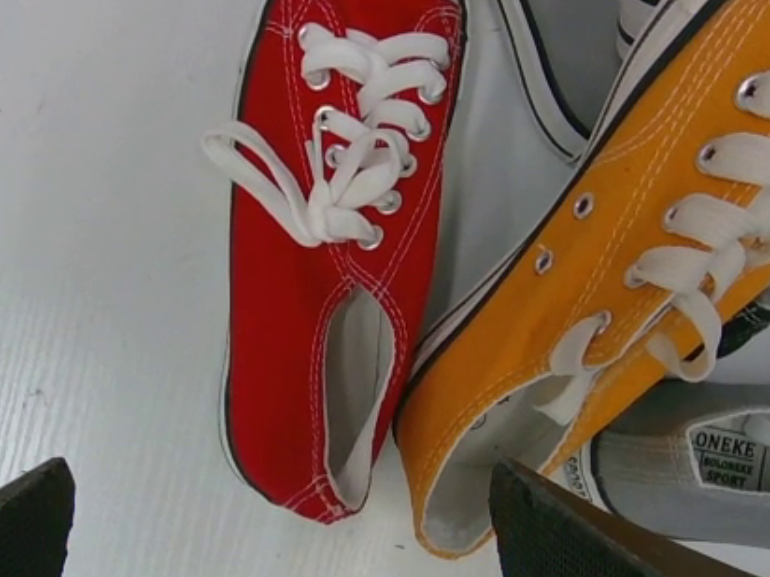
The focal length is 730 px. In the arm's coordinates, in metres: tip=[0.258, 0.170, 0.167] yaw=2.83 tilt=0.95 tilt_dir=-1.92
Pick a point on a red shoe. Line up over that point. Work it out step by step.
Red shoe: pixel (329, 152)
Where the gripper would land: (265, 460)
Offset right in the picture ~ 0.025 m
Offset up in the picture ~ 0.117 m
Picture right, in the arm's axes = (cos(yaw), sin(yaw)) = (cos(2.83), sin(2.83)) = (-0.952, 0.307)
Picture up, in the arm's axes = (-sin(yaw), cos(yaw)) = (-0.307, -0.952)
Move = offset right * picture right + offset up * picture up = 0.025 * (-0.952, 0.307) + 0.117 * (-0.307, -0.952) = (-0.060, -0.104) m
Target = tip + move = (0.258, 0.170) + (-0.060, -0.104) = (0.198, 0.066) m
Distance to move = sqrt((-0.060)**2 + (-0.104)**2) = 0.120 m
Lined up to begin with (within 0.02 m)? 0.120 >= 0.02, so no
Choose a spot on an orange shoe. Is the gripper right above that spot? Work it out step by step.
Orange shoe: pixel (735, 152)
Where the gripper would land: (265, 460)
Offset right in the picture ~ 0.117 m
Offset up in the picture ~ 0.079 m
Picture right, in the arm's axes = (cos(yaw), sin(yaw)) = (cos(2.83), sin(2.83)) = (-0.952, 0.307)
Picture up, in the arm's axes = (-sin(yaw), cos(yaw)) = (-0.307, -0.952)
Move = offset right * picture right + offset up * picture up = 0.117 * (-0.952, 0.307) + 0.079 * (-0.307, -0.952) = (-0.136, -0.039) m
Target = tip + move = (0.258, 0.170) + (-0.136, -0.039) = (0.122, 0.131) m
Distance to move = sqrt((-0.136)**2 + (-0.039)**2) = 0.141 m
Lined up (within 0.02 m)? 0.141 >= 0.02, so no
